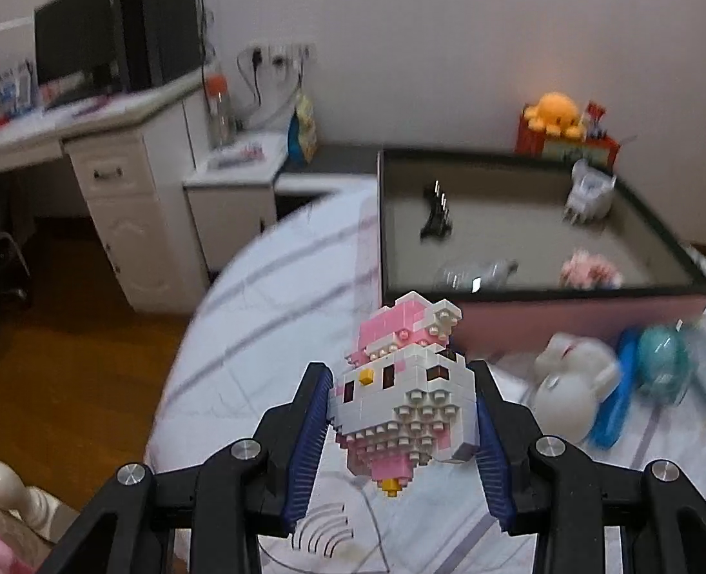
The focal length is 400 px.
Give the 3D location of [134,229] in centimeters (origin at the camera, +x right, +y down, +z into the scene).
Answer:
(-67.4, -16.6, 107.9)

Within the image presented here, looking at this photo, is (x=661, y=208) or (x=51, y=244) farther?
(x=51, y=244)

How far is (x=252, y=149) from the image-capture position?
121.2cm

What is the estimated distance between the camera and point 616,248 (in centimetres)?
35.3

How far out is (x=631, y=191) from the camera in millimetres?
344

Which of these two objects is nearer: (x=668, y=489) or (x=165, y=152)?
(x=668, y=489)

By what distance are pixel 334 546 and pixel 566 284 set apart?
0.262 m

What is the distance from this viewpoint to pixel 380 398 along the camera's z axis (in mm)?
98

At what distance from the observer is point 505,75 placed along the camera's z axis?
1.152 m

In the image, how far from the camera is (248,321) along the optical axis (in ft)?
0.977

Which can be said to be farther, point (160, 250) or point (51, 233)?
point (51, 233)

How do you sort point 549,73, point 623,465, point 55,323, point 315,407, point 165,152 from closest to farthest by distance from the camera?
point 315,407 < point 623,465 < point 165,152 < point 549,73 < point 55,323

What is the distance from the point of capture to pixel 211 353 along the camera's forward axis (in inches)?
10.80

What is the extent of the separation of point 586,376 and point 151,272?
128.0 centimetres

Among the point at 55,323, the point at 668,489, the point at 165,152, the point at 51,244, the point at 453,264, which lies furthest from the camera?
the point at 51,244

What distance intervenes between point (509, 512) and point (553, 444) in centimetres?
1.9

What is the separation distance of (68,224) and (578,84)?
8.309 ft

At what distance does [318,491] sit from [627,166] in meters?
1.675

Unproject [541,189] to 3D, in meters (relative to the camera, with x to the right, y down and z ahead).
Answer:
(0.220, -0.114, 0.422)

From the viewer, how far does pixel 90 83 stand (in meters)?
1.157

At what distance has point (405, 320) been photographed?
0.116 metres

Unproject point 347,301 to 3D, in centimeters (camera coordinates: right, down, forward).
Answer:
(-0.5, 1.1, 31.3)

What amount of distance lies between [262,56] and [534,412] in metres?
1.386
